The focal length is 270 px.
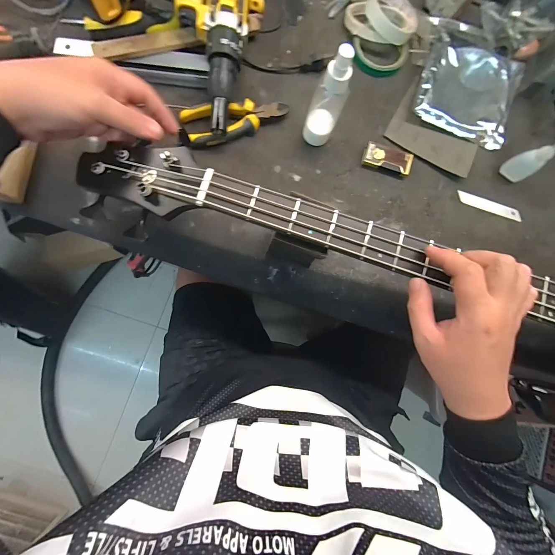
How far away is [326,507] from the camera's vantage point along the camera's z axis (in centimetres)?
21.5

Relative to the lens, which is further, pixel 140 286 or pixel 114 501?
pixel 140 286

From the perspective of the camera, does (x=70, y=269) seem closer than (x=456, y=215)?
No

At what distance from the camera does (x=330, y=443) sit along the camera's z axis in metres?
0.263

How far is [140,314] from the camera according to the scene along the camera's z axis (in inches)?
43.03

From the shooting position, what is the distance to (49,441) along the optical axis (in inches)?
39.65

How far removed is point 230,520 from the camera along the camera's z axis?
18.6cm

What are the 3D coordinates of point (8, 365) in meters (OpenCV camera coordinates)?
(-1.009, 0.329, 1.026)

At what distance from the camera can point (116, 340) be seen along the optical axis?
1084 millimetres

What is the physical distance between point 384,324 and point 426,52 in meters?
0.428

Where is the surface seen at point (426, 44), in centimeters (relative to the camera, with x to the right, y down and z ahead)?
(23.2, -36.5, 42.9)

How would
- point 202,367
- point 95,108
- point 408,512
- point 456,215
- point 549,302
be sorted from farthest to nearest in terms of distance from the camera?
point 202,367 > point 456,215 > point 549,302 > point 95,108 > point 408,512

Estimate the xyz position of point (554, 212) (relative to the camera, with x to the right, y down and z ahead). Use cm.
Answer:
(44.2, -10.3, 43.7)

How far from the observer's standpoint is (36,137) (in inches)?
10.73

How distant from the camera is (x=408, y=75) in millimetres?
433

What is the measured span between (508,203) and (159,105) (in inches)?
20.85

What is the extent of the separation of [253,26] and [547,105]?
469mm

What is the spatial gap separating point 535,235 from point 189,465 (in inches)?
21.97

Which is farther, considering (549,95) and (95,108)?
(549,95)

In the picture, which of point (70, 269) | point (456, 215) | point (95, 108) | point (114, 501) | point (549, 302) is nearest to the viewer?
point (114, 501)

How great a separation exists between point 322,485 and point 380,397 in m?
0.368

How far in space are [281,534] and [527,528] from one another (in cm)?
27.7

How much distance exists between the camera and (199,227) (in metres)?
0.390
